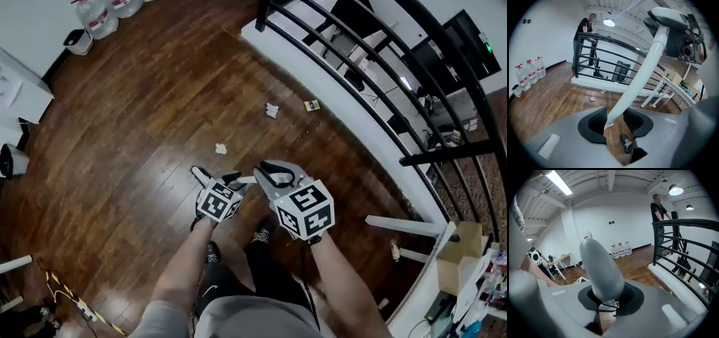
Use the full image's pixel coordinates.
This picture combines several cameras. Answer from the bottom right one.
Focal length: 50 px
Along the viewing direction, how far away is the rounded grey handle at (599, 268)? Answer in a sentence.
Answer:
Its depth is about 7 cm.
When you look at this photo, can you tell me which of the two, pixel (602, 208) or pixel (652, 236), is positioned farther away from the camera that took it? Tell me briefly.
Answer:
Pixel (652, 236).
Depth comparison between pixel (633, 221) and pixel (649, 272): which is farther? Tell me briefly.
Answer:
Looks like pixel (633, 221).
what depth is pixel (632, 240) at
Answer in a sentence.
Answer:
It's roughly 202 cm from the lens.
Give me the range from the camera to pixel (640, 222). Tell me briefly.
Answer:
Close to 179 cm.
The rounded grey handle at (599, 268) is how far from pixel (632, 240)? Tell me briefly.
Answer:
Close to 221 cm.
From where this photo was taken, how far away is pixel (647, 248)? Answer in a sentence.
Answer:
The camera is 199 cm from pixel (647, 248).
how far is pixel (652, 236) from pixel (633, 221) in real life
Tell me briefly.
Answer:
About 123 cm.
